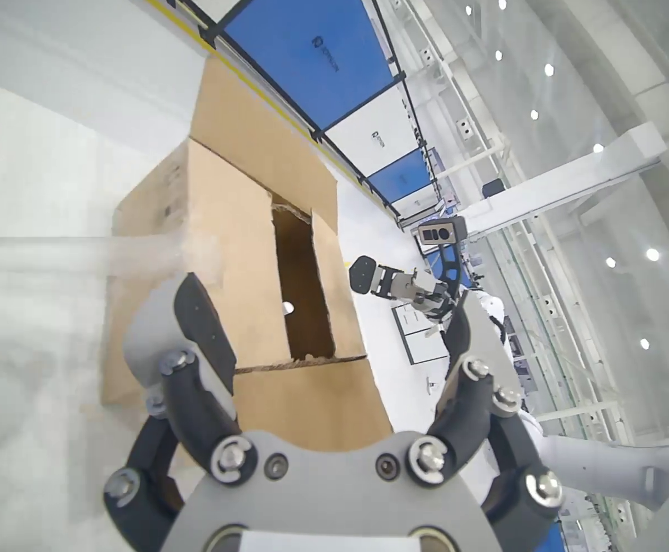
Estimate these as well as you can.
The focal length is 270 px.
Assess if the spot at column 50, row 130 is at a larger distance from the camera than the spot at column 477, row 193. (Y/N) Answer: N
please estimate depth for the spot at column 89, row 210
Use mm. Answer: The spot at column 89, row 210 sits about 302 millimetres away.
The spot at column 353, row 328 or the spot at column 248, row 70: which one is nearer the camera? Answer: the spot at column 353, row 328
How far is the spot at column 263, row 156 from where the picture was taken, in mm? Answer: It's 350 millimetres away.
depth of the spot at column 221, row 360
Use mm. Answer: Approximately 94 millimetres.
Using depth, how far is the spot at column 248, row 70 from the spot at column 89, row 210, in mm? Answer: approx 2457 millimetres
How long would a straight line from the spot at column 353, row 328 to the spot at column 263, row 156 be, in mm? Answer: They're about 290 millimetres apart.
